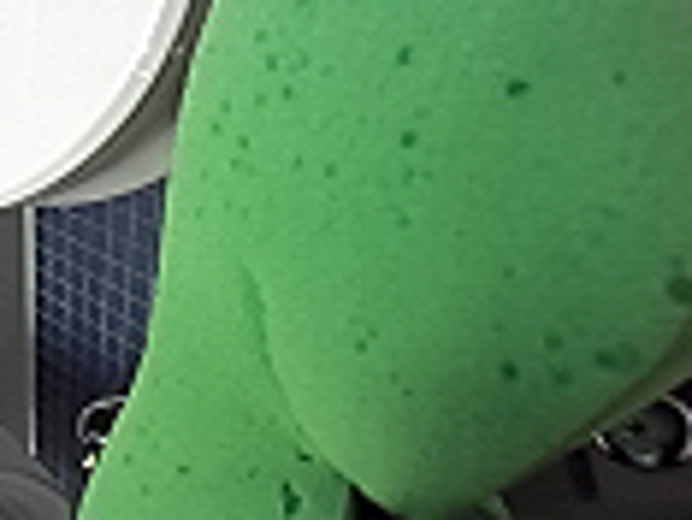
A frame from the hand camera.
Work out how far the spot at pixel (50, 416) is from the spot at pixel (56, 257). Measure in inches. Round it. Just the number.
17
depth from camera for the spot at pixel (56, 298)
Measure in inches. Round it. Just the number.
41
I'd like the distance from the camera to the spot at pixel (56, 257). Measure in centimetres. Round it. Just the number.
99
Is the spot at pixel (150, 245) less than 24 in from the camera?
no
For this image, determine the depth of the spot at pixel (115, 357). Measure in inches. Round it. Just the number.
39
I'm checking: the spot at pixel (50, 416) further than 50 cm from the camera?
yes
